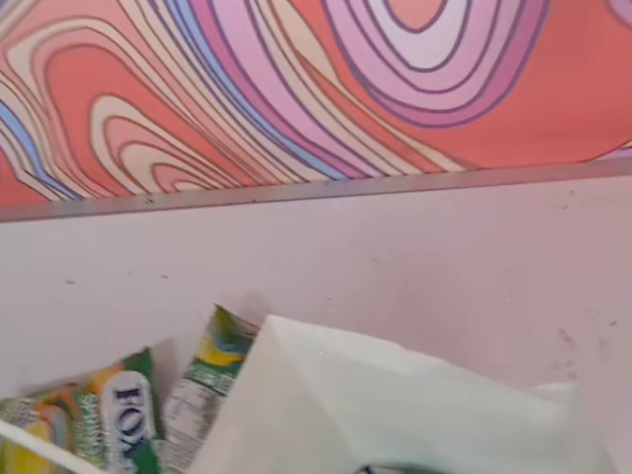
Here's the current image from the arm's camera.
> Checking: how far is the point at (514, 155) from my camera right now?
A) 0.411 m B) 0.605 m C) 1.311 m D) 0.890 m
B)
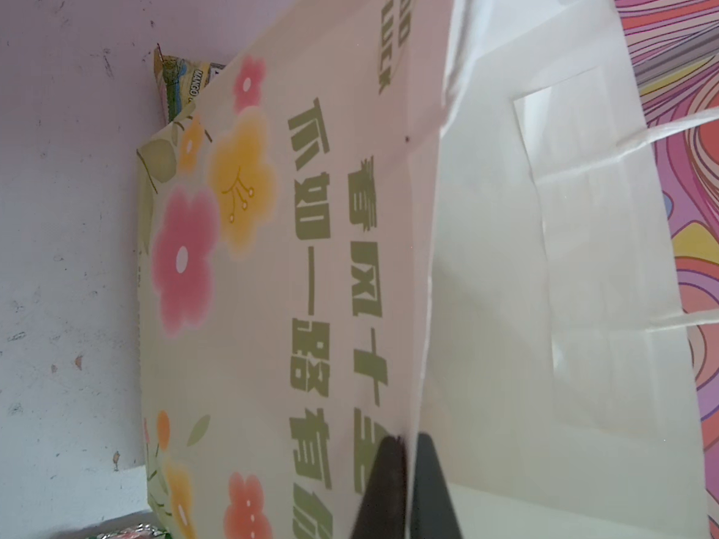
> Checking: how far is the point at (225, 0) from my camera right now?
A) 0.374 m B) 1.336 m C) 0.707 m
A)
